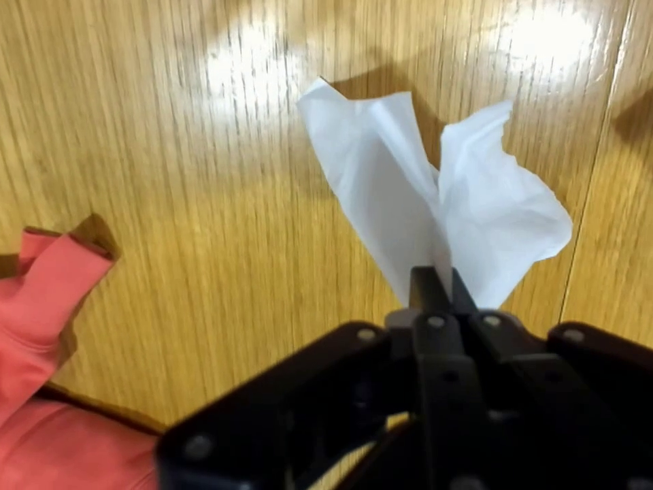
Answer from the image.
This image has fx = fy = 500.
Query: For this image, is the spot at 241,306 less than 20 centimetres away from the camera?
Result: no
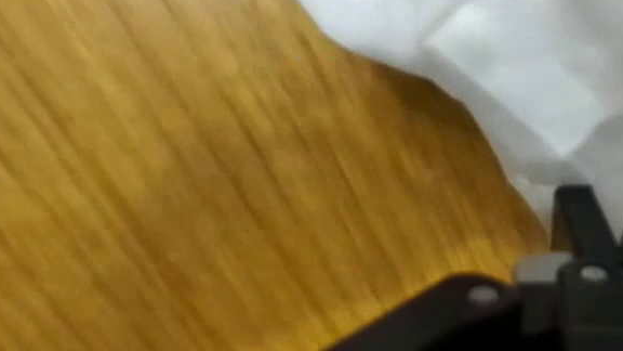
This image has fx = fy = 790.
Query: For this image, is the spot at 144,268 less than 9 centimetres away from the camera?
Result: no
